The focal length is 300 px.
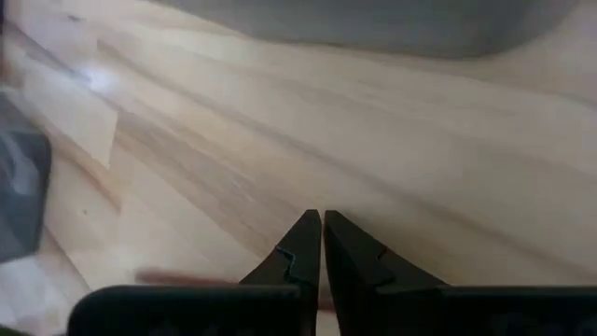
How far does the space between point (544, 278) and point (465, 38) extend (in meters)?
0.07

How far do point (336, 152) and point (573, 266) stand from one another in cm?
7.4

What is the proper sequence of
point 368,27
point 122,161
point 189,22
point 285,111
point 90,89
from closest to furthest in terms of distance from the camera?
point 368,27, point 285,111, point 189,22, point 122,161, point 90,89

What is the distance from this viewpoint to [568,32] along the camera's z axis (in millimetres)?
78

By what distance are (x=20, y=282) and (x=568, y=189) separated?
45.5cm

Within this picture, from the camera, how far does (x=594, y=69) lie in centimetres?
7.5

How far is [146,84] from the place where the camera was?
188 mm

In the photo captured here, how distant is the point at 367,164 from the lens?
108 millimetres

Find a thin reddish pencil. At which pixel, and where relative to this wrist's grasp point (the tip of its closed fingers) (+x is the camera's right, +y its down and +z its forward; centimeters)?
(178,276), offset (-7.5, 4.0, 5.8)

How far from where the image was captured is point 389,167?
10.4 centimetres

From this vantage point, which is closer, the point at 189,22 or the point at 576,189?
the point at 576,189

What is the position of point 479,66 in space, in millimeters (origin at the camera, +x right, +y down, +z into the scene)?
(55, -31, 89)

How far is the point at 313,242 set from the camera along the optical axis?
3.12 inches

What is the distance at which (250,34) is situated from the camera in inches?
5.51

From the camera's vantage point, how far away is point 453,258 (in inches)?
3.63

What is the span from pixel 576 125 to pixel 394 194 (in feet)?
0.17

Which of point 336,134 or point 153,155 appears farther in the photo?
point 153,155

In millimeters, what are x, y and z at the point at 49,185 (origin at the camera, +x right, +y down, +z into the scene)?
(-225, 14, 276)
